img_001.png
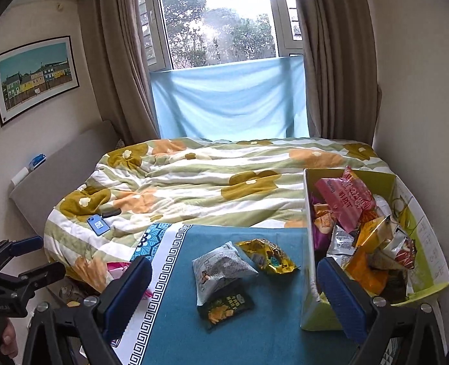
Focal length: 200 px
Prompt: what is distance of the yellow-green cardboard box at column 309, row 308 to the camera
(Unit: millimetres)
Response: 190 millimeters

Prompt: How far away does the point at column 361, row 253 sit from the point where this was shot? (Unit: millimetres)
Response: 190 millimeters

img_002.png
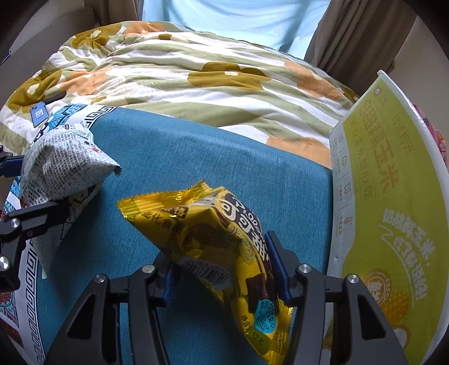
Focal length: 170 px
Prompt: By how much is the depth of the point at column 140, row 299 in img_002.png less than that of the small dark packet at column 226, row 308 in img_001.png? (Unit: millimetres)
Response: 228 millimeters

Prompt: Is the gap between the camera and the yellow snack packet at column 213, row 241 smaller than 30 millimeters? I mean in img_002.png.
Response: No

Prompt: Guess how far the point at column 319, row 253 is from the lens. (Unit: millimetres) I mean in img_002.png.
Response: 132 millimeters

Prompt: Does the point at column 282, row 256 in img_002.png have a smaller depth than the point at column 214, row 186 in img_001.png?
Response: Yes

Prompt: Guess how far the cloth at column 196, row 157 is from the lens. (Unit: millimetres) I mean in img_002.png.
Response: 149 millimeters

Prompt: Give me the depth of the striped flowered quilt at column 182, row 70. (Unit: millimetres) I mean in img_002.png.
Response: 473 millimeters

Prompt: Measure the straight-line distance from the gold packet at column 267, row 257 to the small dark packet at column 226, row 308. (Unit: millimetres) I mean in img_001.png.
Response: 113 millimeters

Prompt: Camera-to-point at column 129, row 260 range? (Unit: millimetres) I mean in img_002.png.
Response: 106 millimeters

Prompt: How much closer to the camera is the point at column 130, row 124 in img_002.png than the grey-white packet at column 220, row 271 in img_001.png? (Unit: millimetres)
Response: 151 millimeters

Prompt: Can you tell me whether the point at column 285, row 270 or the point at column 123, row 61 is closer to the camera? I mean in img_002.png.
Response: The point at column 285, row 270

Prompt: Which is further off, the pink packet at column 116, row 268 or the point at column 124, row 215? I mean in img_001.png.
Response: The point at column 124, row 215

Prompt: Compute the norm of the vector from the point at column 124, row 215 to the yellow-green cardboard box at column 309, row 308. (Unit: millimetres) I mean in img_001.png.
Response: 872 millimeters

